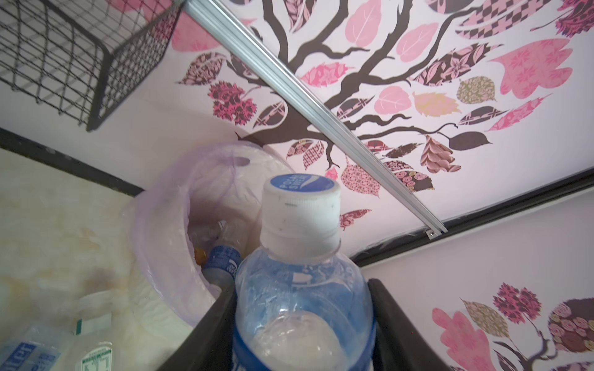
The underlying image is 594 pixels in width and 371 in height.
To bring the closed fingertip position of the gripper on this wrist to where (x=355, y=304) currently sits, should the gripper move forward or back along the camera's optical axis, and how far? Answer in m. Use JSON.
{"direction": "back", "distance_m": 0.020}

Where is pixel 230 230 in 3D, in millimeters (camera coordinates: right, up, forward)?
(-168, -121, 498)

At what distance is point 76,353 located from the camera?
0.28 meters

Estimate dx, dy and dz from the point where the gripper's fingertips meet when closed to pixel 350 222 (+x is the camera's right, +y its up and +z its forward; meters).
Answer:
(0.173, -0.093, 0.611)

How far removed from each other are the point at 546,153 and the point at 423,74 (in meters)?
0.39

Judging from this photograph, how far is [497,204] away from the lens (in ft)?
2.01

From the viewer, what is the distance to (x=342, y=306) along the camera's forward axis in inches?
2.80

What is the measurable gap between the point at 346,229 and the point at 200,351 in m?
0.72

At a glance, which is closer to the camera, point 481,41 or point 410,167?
point 481,41

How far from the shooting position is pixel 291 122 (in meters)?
0.41

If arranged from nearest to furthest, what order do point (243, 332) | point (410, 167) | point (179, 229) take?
point (243, 332), point (179, 229), point (410, 167)

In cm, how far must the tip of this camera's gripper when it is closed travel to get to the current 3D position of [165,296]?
21.7

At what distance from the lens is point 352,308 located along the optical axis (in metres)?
0.07

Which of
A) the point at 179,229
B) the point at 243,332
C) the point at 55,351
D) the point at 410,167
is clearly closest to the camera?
the point at 243,332

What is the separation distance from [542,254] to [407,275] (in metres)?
0.34

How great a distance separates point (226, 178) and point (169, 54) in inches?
8.05

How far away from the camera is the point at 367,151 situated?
1.393 ft

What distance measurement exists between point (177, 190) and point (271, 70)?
196 millimetres

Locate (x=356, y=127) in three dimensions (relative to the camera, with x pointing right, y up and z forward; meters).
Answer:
(0.114, 0.093, 0.419)

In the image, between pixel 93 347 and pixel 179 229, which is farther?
pixel 93 347

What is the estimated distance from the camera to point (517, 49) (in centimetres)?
31.5

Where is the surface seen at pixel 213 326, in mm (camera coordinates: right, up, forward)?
(-28, -46, 67)

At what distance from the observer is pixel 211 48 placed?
30.9cm

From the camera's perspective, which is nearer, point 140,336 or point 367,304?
point 367,304

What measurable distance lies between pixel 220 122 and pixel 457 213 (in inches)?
28.85

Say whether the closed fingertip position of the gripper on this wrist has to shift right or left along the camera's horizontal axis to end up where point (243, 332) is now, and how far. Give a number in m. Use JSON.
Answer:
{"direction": "left", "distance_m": 0.019}

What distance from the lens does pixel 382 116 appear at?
0.40m
